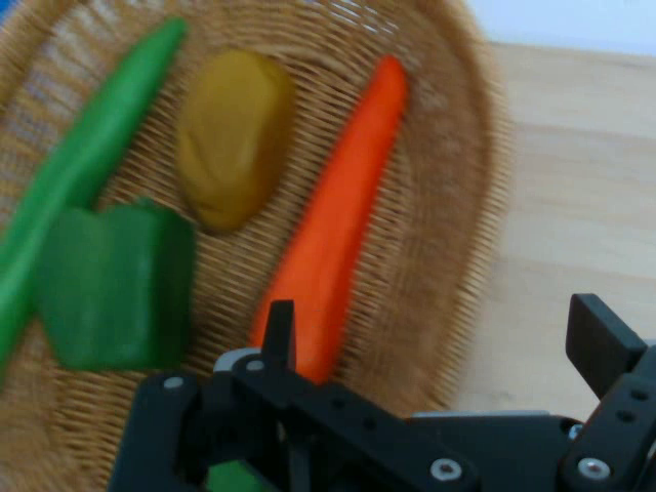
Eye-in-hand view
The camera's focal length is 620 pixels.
<question>Horizontally in the photo, is the path from the carrot to the long green pepper to the right or to the left?</question>
<answer>Left.</answer>
<question>From the viewpoint of the camera, is the long green pepper to the right or left of the yellow vegetable?</question>
<answer>Left.</answer>
<question>Compared with 71 mm, is the yellow vegetable narrower? (yes/no)</question>
<answer>Yes.</answer>
